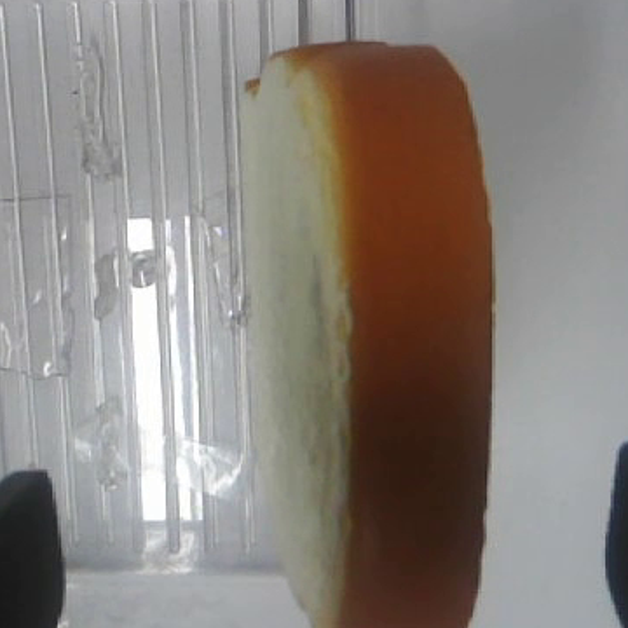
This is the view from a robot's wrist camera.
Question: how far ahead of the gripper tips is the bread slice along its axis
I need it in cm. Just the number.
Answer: 0.8

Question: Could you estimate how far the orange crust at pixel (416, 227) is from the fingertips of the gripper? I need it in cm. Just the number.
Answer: 4.3

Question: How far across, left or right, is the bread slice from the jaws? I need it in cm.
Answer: right 0.6

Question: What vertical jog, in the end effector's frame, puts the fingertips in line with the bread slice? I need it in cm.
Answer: up 4.3

